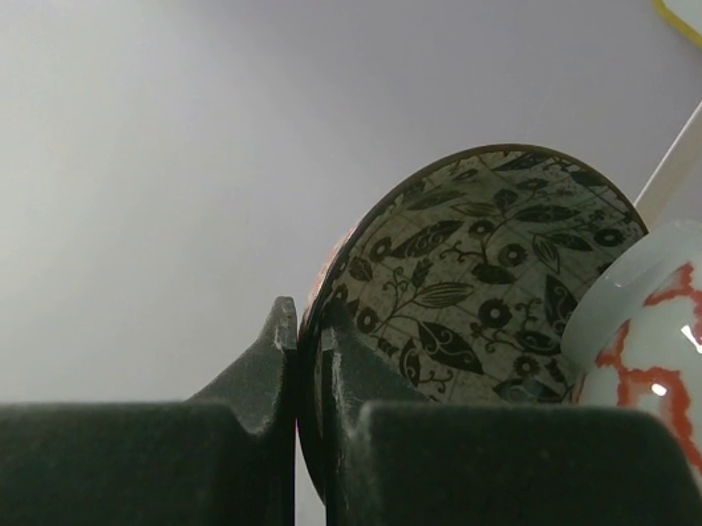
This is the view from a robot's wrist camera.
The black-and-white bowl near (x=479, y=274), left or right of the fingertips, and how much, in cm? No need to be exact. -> 6 centimeters right
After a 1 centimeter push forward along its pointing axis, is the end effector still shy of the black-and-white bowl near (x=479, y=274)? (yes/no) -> yes
